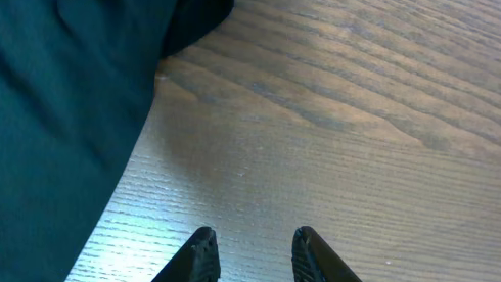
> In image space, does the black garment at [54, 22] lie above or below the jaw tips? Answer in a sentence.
In the image, the black garment at [54, 22] is above the jaw tips.
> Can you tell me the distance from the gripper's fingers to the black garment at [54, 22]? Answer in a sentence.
The gap from the gripper tips to the black garment is around 0.146 meters.
